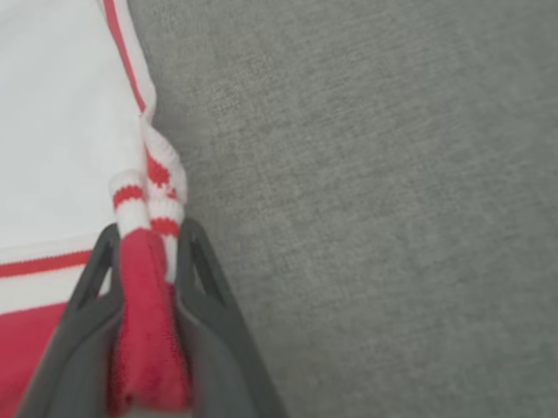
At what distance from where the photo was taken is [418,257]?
0.12 m

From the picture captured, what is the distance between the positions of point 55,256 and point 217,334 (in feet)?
0.20

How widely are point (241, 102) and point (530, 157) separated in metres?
0.07

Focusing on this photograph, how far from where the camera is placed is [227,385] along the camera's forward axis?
0.07m

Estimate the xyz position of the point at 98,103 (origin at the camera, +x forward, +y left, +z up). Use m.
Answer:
(0.125, 0.049, 0.029)

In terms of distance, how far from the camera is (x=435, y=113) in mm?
128

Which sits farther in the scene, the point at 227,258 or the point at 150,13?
the point at 150,13

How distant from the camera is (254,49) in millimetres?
137

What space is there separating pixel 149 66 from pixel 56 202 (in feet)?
0.16

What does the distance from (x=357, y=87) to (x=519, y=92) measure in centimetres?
3.6

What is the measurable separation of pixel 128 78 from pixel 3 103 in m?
0.04

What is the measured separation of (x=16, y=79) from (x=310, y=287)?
10.4 cm

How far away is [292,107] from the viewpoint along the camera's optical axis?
0.13 meters

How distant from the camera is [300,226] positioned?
0.393 feet

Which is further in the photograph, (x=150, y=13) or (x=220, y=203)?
(x=150, y=13)

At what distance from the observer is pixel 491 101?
5.09 inches

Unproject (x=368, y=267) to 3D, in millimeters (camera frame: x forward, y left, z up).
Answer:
(117, -19, -13)

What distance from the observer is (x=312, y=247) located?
118 millimetres

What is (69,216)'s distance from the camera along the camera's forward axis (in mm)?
116

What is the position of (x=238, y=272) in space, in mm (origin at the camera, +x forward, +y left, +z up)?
(116, 10, -15)
